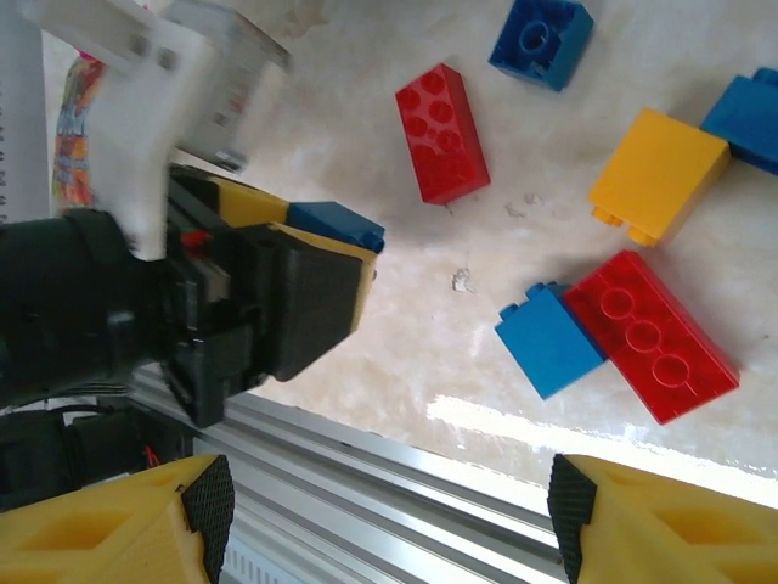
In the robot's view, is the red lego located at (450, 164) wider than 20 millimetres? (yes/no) Yes.
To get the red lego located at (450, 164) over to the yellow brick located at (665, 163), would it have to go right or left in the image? Right.
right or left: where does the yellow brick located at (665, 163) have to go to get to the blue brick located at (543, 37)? Left.
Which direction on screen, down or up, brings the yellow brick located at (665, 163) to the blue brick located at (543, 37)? Up.
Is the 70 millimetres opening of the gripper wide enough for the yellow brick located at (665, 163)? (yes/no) Yes.
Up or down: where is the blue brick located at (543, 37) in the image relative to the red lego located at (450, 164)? Up.
